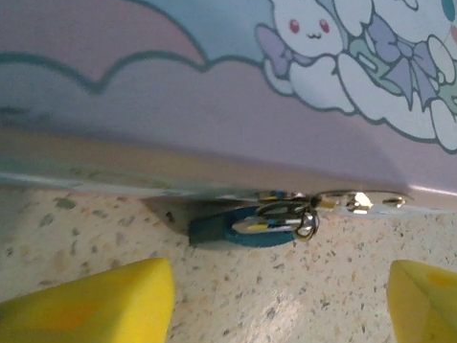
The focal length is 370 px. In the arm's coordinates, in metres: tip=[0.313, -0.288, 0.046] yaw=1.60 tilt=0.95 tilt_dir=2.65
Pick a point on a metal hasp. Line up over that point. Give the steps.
Metal hasp: pixel (357, 200)
Where the gripper would land: (219, 274)
Error right in the picture ≈ -0.004 m
Error up in the picture ≈ 0.015 m
Picture right, in the arm's axes = (cos(yaw), sin(yaw)) = (cos(1.60), sin(1.60)) = (-0.029, 1.000)
Picture up, in the arm's axes = (-sin(yaw), cos(yaw)) = (-1.000, -0.029)
Move = error right · picture right + error up · picture up = -0.004 · (-0.029, 1.000) + 0.015 · (-1.000, -0.029) = (-0.015, -0.004) m
Goal = tip + move = (0.313, -0.288) + (-0.015, -0.004) = (0.298, -0.292) m
Distance to move = √((-0.015)² + (-0.004)²) = 0.016 m
Lined up before the move (within 0.02 m)? 0.016 < 0.02, so yes
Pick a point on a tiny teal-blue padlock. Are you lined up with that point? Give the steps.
Tiny teal-blue padlock: pixel (241, 227)
Where the gripper would land: (219, 274)
Error right in the picture ≈ -0.008 m (measured parallel to the ground, though from here the point appears right of the landing spot)
Error up in the picture ≈ 0.012 m
Picture right, in the arm's axes = (cos(yaw), sin(yaw)) = (cos(1.60), sin(1.60)) = (-0.029, 1.000)
Picture up, in the arm's axes = (-sin(yaw), cos(yaw)) = (-1.000, -0.029)
Move = error right · picture right + error up · picture up = -0.008 · (-0.029, 1.000) + 0.012 · (-1.000, -0.029) = (-0.012, -0.008) m
Goal = tip + move = (0.313, -0.288) + (-0.012, -0.008) = (0.301, -0.296) m
Distance to move = √((-0.012)² + (-0.008)²) = 0.014 m
Lined up (within 0.02 m)? 0.014 < 0.02, so yes
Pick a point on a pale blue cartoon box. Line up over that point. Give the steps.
Pale blue cartoon box: pixel (160, 38)
Where the gripper would land: (219, 274)
Error right in the picture ≈ -0.046 m
Error up in the picture ≈ 0.029 m
Picture right, in the arm's axes = (cos(yaw), sin(yaw)) = (cos(1.60), sin(1.60)) = (-0.029, 1.000)
Picture up, in the arm's axes = (-sin(yaw), cos(yaw)) = (-1.000, -0.029)
Move = error right · picture right + error up · picture up = -0.046 · (-0.029, 1.000) + 0.029 · (-1.000, -0.029) = (-0.028, -0.047) m
Goal = tip + move = (0.313, -0.288) + (-0.028, -0.047) = (0.285, -0.335) m
Distance to move = √((-0.028)² + (-0.047)²) = 0.055 m
Lined up before the move (within 0.02 m)? 0.055 ≥ 0.02, so no
